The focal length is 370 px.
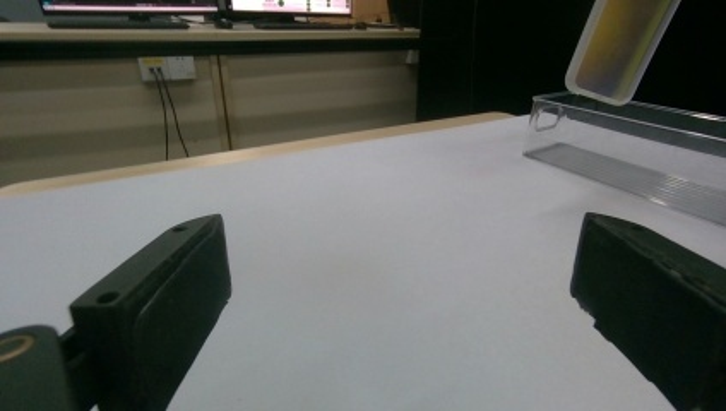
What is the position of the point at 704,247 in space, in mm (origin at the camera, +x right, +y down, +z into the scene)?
(276, 34, 298)

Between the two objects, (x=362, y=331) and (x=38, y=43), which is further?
(x=38, y=43)

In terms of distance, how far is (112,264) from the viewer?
0.837 ft

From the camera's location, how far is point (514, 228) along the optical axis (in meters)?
0.32

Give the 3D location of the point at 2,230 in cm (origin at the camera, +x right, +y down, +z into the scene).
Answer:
(-28.0, 1.9, 28.7)

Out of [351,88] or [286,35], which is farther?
[351,88]

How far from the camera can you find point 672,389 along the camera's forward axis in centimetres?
6.9

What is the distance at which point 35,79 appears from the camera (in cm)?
109.0

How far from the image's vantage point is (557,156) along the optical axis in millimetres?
439

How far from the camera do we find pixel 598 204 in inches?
14.31

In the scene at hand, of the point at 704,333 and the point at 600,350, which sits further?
the point at 600,350

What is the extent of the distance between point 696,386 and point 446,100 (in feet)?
4.96

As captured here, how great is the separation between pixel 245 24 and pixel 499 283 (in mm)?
1653

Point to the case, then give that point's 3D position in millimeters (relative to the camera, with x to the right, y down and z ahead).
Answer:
(618, 41), at (213, -137, 308)

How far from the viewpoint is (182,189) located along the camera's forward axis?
14.10 inches

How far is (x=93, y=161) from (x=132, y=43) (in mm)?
422

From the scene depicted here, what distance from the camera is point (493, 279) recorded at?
256 millimetres
